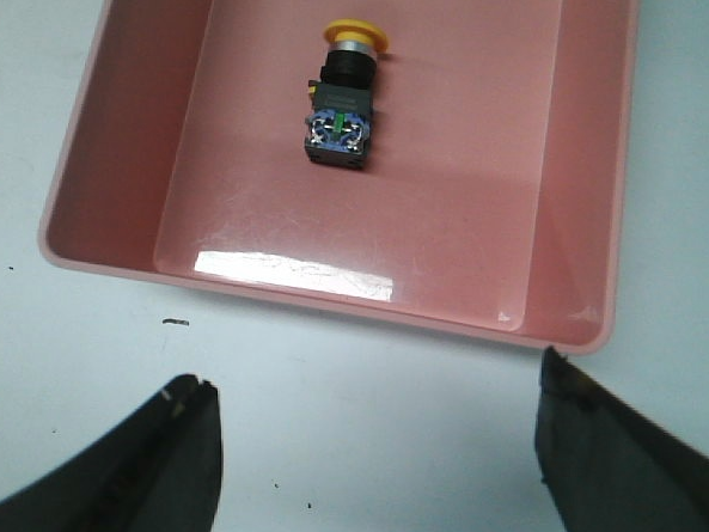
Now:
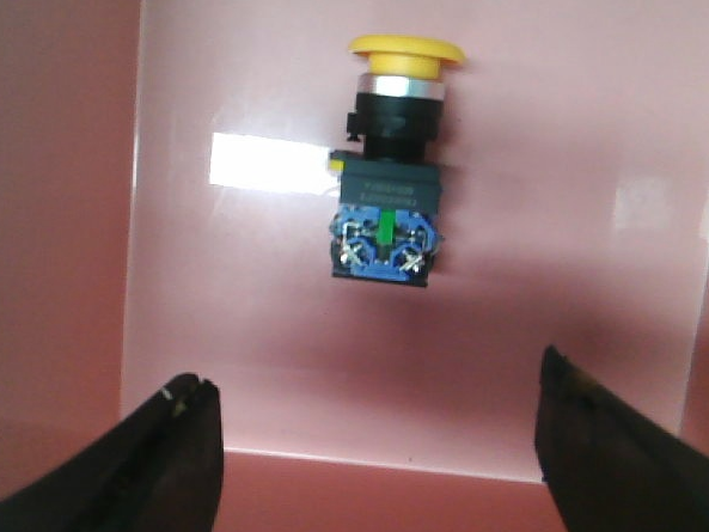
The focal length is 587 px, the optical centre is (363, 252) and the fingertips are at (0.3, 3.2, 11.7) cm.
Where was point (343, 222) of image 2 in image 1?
[314, 118]
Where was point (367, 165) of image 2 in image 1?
[330, 87]
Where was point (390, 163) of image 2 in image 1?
[344, 87]
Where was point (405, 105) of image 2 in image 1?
[355, 56]
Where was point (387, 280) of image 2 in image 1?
[337, 153]
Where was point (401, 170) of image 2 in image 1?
[350, 90]
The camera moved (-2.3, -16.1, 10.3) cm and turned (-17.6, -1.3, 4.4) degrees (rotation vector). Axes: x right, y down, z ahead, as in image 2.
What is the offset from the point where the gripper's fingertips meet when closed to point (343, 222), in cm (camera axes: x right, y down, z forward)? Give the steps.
In image 1: (314, 118)
Lens distortion: small
With the camera's turn undone = (314, 118) rotated by (17.6, 1.3, -4.4) degrees = (303, -88)
Disparity in y = -88 − 222 = -310 px
Pixels from centre = -88 − 252 = -340 px
Depth = (focal length × move down − pixels from centre × move ahead) ÷ disparity = (587 × (-16.1) − (-340) × 10.3) ÷ (-310) = (-9450.7 − (-3502)) ÷ (-310) = -5948.7 ÷ (-310) = 19.2 cm
Right of the camera = (x − centre x) × depth ÷ focal length = (343 − 363) × 19.2 ÷ 587 = -0.7 cm
Down from the camera = (y − centre y) × depth ÷ focal length = (222 − 252) × 19.2 ÷ 587 = -1.0 cm
From the fingertips = (right, down, depth) − fingertips = (-0.7, -1.0, 19.2) − (0.3, 3.2, 11.7) = (-1.0, -4.2, 7.5) cm
Between the fingers? no
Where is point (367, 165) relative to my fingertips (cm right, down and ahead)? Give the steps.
In image 1: (330, 87)
Lens distortion: small
With the camera's turn undone = (330, 87) rotated by (17.6, 1.3, -4.4) degrees = (317, -130)
Disparity in y = -130 − 165 = -295 px
Pixels from centre = -130 − 252 = -382 px
Depth = (focal length × move down − pixels from centre × move ahead) ÷ disparity = (587 × (-16.1) − (-382) × 10.3) ÷ (-295) = (-9450.7 − (-3934.6)) ÷ (-295) = -5516.1 ÷ (-295) = 18.7 cm
Right of the camera = (x − centre x) × depth ÷ focal length = (367 − 363) × 18.7 ÷ 587 = 0.1 cm
Down from the camera = (y − centre y) × depth ÷ focal length = (165 − 252) × 18.7 ÷ 587 = -2.8 cm
From the fingertips = (right, down, depth) − fingertips = (0.1, -2.8, 18.7) − (0.3, 3.2, 11.7) = (-0.2, -6.0, 7.0) cm
Between the fingers? no
